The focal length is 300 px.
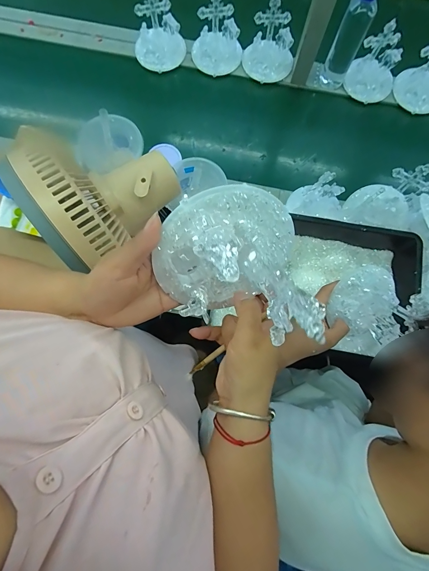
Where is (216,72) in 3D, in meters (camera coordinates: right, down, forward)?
(0.004, -0.565, 0.793)

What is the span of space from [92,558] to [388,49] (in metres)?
1.052

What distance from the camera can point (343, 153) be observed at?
3.090ft

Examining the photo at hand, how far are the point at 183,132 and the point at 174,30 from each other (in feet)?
0.777

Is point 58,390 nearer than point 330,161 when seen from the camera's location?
Yes

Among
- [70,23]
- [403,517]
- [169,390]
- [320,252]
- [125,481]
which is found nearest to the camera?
[125,481]

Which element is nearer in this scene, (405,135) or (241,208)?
(241,208)

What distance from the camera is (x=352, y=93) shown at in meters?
0.782

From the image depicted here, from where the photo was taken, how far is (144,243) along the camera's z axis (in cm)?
23.8

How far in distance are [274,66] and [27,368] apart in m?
0.890

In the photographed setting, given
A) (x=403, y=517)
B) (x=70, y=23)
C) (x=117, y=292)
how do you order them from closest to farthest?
1. (x=117, y=292)
2. (x=403, y=517)
3. (x=70, y=23)

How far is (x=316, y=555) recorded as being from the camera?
12.62 inches

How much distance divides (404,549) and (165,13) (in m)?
1.069

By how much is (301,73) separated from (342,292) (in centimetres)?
62.2

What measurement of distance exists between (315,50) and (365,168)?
15.31 inches

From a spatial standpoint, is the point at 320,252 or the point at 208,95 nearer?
the point at 320,252

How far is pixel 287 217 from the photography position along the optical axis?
263 mm

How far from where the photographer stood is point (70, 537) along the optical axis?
0.561 ft

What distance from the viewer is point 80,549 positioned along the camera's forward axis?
17.0 centimetres

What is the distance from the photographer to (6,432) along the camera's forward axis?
0.591 feet

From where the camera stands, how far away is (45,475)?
178 millimetres

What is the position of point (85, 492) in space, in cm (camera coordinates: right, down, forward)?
(-8.1, 13.0, 18.8)

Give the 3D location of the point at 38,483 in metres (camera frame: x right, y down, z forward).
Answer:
(-0.102, 0.115, 0.174)
